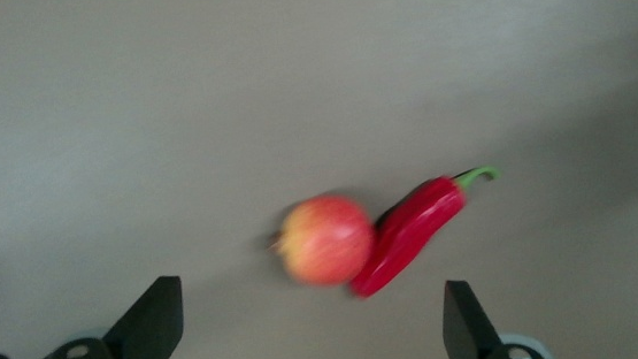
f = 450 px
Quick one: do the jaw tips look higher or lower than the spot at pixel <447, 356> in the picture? higher
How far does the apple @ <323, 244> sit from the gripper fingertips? roughly 0.192 m
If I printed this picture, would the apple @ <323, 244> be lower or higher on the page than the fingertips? higher
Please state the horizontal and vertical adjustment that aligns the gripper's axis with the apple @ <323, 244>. 0.004 m left; 0.040 m down
